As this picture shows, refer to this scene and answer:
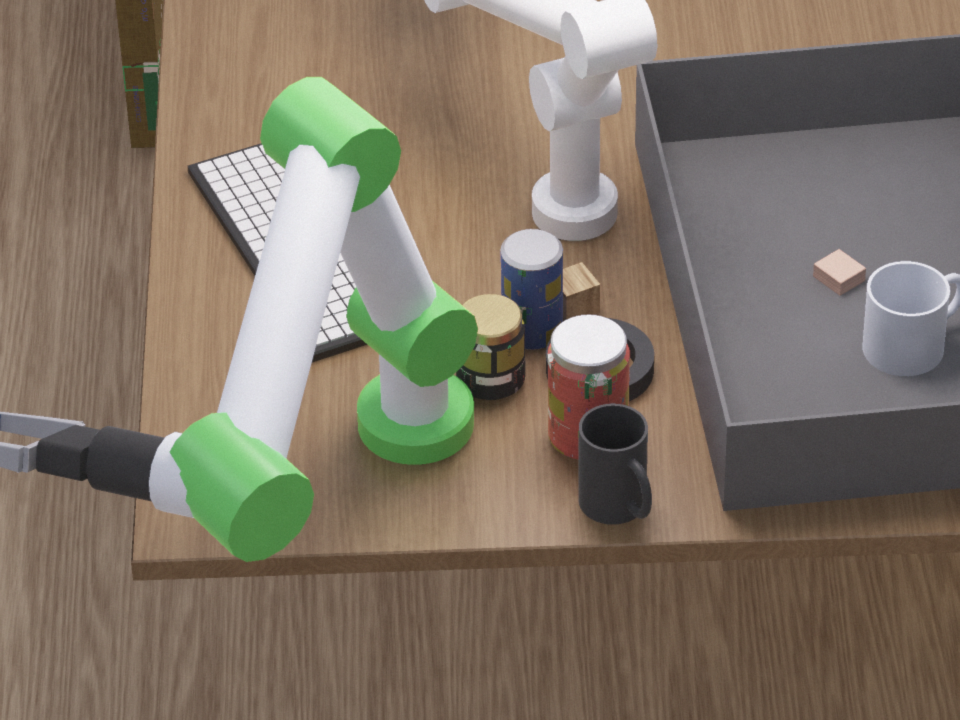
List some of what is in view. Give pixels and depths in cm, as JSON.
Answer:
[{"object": "jar", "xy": [584, 375], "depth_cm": 354.0}, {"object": "mug", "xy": [907, 317], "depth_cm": 364.9}]

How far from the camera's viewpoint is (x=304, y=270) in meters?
3.196

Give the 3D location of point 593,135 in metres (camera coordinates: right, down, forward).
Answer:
(0.124, -0.246, 3.810)

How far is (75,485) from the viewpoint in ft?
14.806

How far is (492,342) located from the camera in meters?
3.633

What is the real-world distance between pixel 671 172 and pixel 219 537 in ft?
3.545

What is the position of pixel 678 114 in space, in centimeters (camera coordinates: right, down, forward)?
(22.7, -28.1, 397.6)

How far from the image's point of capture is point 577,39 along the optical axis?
3613mm

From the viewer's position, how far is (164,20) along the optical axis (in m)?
4.193

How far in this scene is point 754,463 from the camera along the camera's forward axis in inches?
138.77

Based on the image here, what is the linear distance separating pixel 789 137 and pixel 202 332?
732mm

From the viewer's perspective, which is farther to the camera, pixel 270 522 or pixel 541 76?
pixel 541 76

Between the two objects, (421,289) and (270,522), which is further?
(421,289)

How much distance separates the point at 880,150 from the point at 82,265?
4.344 ft

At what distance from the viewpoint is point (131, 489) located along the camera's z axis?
310.2 centimetres

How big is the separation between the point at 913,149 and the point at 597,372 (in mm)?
639

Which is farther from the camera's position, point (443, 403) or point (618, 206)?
point (618, 206)

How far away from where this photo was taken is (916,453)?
3.543 m
